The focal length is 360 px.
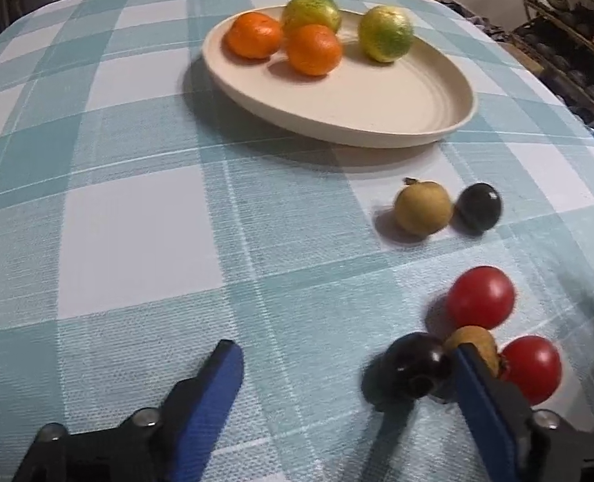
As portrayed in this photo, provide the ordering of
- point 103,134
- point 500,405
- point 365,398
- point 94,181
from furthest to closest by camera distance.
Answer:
point 103,134
point 94,181
point 365,398
point 500,405

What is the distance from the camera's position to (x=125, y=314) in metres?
0.145

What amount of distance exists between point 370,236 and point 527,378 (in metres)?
0.107

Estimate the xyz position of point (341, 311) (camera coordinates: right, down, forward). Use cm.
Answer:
(2.0, 3.2, 16.0)

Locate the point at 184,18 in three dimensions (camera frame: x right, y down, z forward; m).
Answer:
(-0.133, -0.246, 0.328)

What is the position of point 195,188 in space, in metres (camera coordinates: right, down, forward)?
(-0.057, -0.029, 0.190)

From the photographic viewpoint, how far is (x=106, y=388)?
0.126 m

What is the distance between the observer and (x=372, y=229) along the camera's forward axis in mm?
190

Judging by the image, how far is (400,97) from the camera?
26.8cm

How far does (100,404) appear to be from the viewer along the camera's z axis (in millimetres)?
121

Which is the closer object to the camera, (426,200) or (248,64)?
(426,200)

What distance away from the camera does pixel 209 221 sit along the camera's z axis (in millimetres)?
179

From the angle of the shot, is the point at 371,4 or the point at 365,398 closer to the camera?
the point at 365,398

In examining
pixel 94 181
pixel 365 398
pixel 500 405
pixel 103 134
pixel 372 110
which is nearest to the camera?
pixel 500 405

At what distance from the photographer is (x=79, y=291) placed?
0.147 m

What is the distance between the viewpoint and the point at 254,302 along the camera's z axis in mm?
158

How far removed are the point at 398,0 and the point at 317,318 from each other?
56.5 centimetres

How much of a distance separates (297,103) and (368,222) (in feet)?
0.349

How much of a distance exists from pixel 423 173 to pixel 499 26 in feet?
7.517

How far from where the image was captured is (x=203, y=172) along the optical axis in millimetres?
198

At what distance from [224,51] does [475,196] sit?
222mm

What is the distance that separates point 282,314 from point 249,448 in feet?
0.198

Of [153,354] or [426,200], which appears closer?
[153,354]
